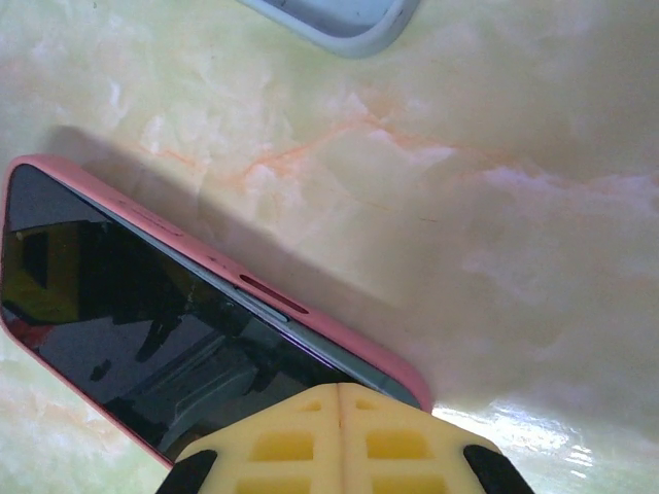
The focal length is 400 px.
**Of the two sideways gaps around the pink case at column 60, row 169, is the gap to the left border the larger one?**
no

**Should a person facing the camera turn right to look at the pink case at column 60, row 169?**
yes

**Placing a thin print of this photo face up on a lightbox and looking down, which side would the phone at column 170, row 339 appear on: left or right?**
left

